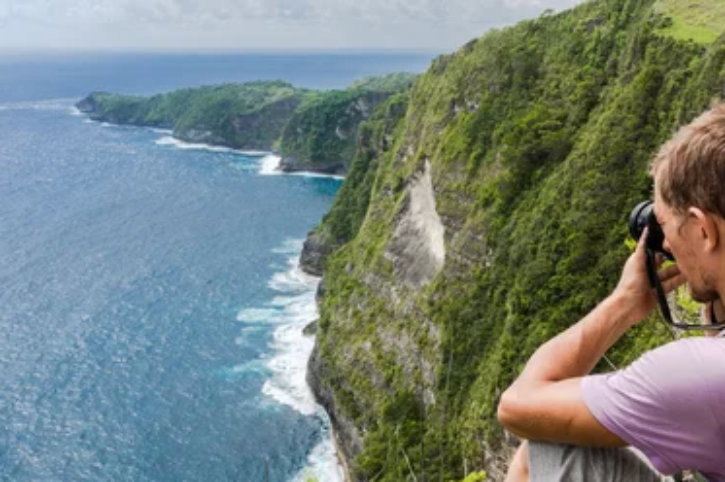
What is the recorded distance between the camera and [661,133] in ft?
131

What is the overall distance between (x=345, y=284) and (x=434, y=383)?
20.5 m

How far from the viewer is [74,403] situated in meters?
56.0

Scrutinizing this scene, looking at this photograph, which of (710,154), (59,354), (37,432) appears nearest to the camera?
(710,154)

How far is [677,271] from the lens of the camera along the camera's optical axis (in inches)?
114

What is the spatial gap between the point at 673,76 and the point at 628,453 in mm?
45405

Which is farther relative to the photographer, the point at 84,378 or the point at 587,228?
the point at 84,378

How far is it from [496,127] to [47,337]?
1756 inches

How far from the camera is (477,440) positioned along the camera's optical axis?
107 ft

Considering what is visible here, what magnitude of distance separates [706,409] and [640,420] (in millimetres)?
209

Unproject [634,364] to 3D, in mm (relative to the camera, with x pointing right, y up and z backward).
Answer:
(893, -404, -2172)

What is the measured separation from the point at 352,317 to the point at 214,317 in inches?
754

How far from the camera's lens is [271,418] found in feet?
173

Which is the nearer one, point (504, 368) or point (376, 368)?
point (504, 368)

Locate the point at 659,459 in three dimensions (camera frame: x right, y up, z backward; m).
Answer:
(0.98, -0.72, -2.16)

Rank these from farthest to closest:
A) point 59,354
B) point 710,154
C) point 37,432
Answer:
point 59,354, point 37,432, point 710,154

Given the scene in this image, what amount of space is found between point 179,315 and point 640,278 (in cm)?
6992

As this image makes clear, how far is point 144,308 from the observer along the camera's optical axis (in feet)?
235

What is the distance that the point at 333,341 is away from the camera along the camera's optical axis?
2181 inches

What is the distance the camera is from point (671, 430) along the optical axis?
212 centimetres

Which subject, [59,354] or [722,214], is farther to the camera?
[59,354]

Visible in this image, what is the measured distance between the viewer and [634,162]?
40.4m

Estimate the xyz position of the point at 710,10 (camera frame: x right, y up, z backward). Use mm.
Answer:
(25393, 16778, -49643)
